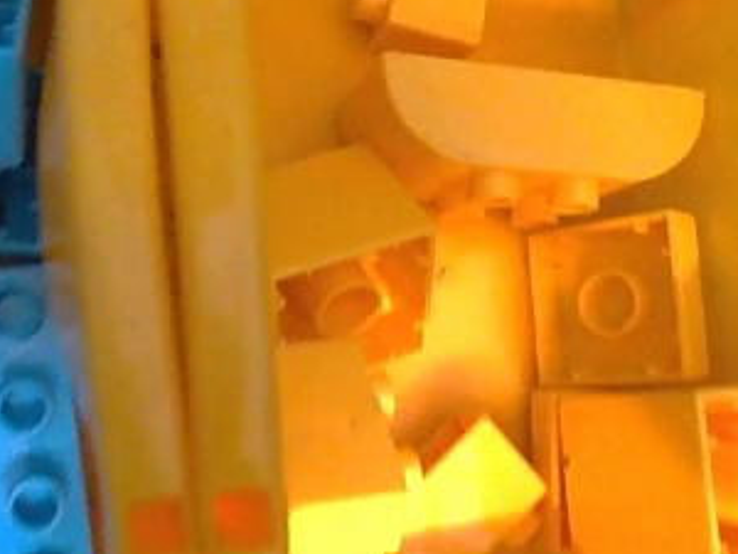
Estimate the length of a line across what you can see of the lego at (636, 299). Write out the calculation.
Physical size: about 3.3 cm
Opposite edges: (532, 307), (699, 295)
Size in pixels = sqrt((699 - 532)^2 + (307 - 295)^2) = 167 px
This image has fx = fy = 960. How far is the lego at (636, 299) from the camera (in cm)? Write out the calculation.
Distance from the camera = focal length * physical size / size in pixels = 960 * 3.3 / 167 = 19.0 cm
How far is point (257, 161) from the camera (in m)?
0.114
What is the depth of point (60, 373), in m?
0.157
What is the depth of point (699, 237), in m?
0.186
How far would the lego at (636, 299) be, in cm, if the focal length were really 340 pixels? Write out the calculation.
Distance from the camera = focal length * physical size / size in pixels = 340 * 3.3 / 167 = 6.7 cm
